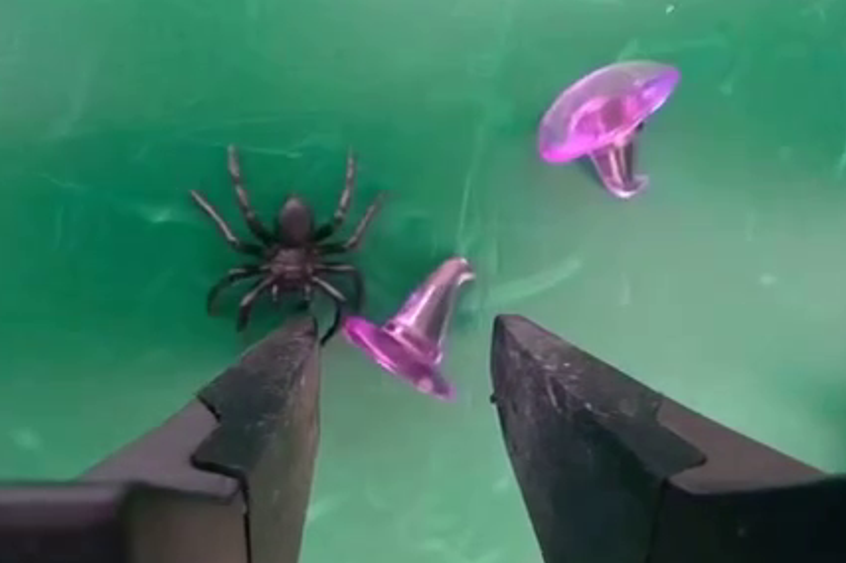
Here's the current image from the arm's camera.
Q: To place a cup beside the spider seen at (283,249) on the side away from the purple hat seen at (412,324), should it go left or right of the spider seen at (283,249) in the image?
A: left
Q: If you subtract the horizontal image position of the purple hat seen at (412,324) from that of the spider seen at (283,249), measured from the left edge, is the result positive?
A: no
